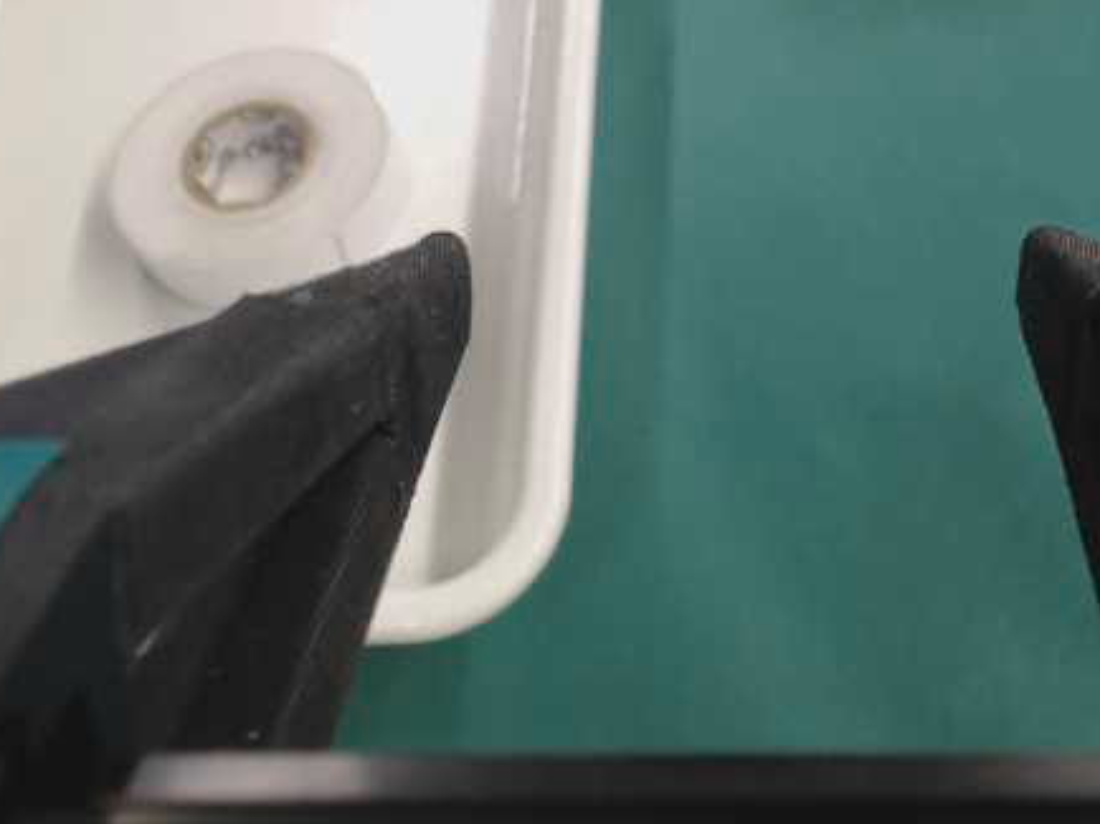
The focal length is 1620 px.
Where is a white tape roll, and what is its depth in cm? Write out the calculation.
Position in the image: (259, 178)
Endpoints: (114, 219), (386, 128)
Size in the image = sqrt((386 - 114)^2 + (219 - 128)^2) = 287 px
Physical size: about 7.7 cm
Depth = focal length * physical size / size in the image = 1620 * 7.7 / 287 = 43.5 cm
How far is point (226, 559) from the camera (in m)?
0.111
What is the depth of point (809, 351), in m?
0.413
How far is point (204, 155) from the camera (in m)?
0.448
